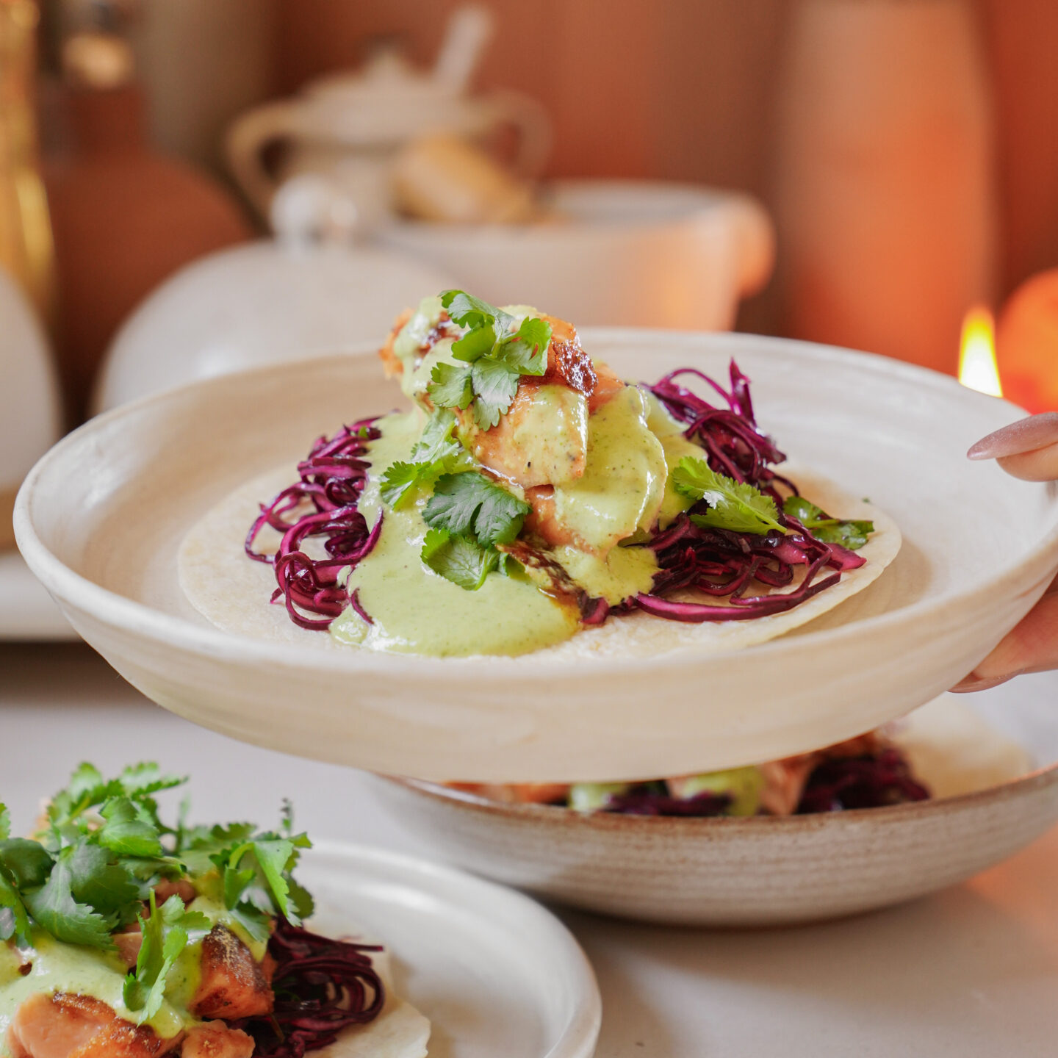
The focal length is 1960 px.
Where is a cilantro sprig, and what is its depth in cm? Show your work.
Pixel: (487, 358)
Edges: (463, 410), (506, 312)
Size in the image = √((506 - 463)² + (410 - 312)²) = 107 px
Physical size ≈ 2.4 cm
Distance = focal length · physical size / size in the image = 1960 · 2.4 / 107 = 44.0 cm
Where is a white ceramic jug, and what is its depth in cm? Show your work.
Pixel: (382, 122)
Edges: (230, 163), (538, 103)
Size in the image = √((538 - 230)² + (163 - 103)²) = 314 px
Physical size ≈ 13.3 cm
Distance = focal length · physical size / size in the image = 1960 · 13.3 / 314 = 83.0 cm
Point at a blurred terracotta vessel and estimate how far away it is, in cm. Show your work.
Pixel: (122, 223)
Edges: (81, 417), (141, 93)
Size in the image = √((141 - 81)² + (417 - 93)²) = 330 px
Physical size ≈ 13.4 cm
Distance = focal length · physical size / size in the image = 1960 · 13.4 / 330 = 79.6 cm
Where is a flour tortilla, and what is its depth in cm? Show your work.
Pixel: (623, 638)
Edges: (184, 580), (867, 585)
Size in the image = √((867 - 184)² + (585 - 580)²) = 683 px
Physical size ≈ 15.3 cm
Distance = focal length · physical size / size in the image = 1960 · 15.3 / 683 = 43.9 cm
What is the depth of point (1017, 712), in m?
0.559
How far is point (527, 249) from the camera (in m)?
0.751
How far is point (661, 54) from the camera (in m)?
0.944
